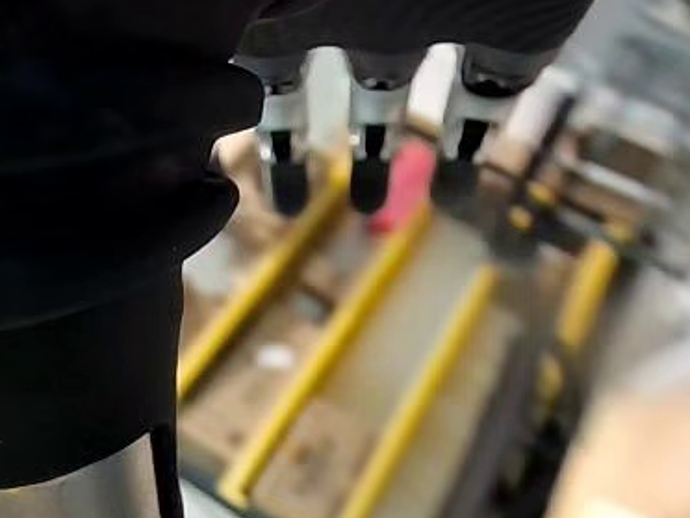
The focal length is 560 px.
Tell which is farther away: point (x=143, y=479) or point (x=141, y=134).

Point (x=143, y=479).

How far is point (x=60, y=459) from where the picture was taken in centimetres? A rough figure will do. Say it as you would aloud.

Seven centimetres.

Find the depth of point (x=13, y=453). Report lengths in centimetres. A rough figure will do. Say it as you would aloud.

Six centimetres.

